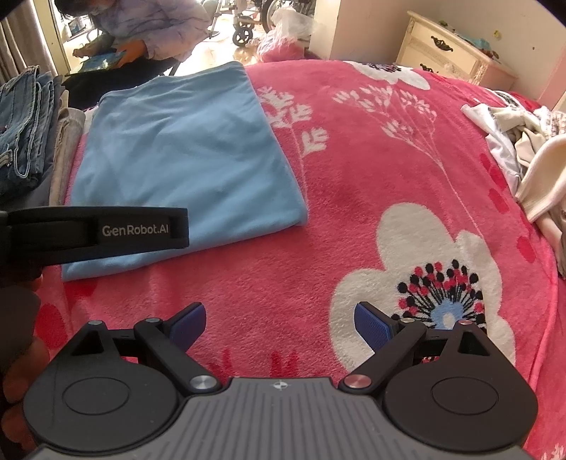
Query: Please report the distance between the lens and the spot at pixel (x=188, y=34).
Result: Approx. 0.639 metres
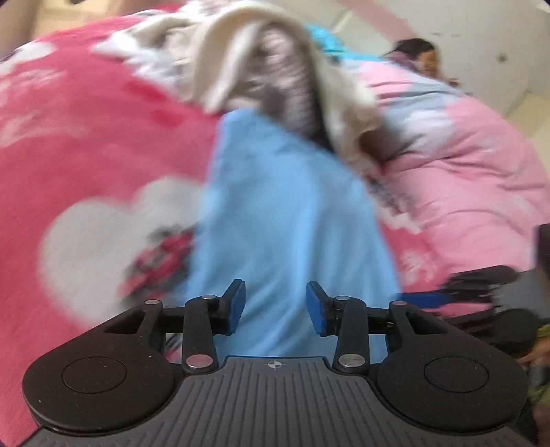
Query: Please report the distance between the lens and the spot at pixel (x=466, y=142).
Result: Approx. 0.431 metres
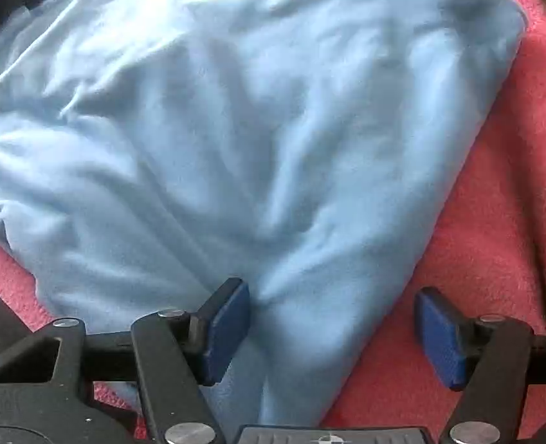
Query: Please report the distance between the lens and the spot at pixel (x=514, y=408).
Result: Approx. 0.065 metres
